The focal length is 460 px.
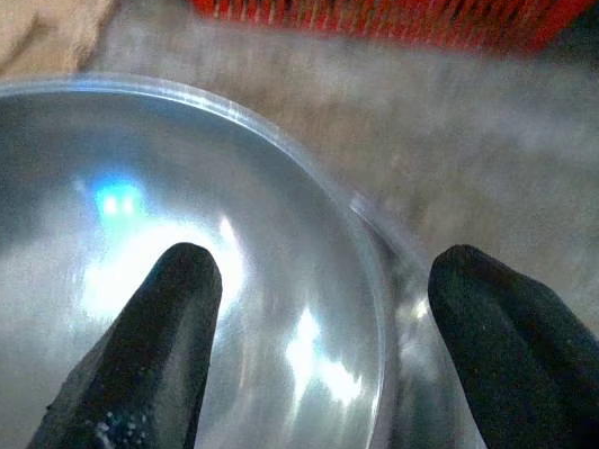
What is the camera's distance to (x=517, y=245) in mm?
209

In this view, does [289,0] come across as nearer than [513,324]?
No

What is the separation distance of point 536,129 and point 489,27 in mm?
89

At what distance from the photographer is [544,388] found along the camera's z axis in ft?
0.214

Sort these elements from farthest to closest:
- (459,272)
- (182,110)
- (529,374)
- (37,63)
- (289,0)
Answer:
(289,0) → (37,63) → (182,110) → (459,272) → (529,374)

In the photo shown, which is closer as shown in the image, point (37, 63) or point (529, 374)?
point (529, 374)

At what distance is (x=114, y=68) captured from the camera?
0.799ft

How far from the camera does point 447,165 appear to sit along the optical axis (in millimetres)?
236

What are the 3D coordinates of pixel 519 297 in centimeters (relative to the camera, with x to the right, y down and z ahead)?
(3.6, 1.2, 7.6)

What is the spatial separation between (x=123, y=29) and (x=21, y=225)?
164mm

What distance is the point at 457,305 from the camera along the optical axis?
0.090m

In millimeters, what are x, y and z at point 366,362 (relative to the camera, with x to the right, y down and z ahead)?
(19, 39, 130)

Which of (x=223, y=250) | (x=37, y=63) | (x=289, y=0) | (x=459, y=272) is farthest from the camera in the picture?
(x=289, y=0)

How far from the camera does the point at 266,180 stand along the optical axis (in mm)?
151

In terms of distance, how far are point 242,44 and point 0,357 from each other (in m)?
0.212

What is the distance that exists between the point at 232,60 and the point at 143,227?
0.468ft

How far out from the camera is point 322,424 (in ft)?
0.423

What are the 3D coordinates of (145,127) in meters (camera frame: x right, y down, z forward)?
(-0.049, -0.031, 0.143)

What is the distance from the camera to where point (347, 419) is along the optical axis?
0.411 ft

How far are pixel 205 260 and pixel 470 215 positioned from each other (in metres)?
0.158

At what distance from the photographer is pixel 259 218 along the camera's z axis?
158 mm

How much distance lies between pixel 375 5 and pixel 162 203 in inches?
8.33

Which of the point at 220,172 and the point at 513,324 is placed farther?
the point at 220,172
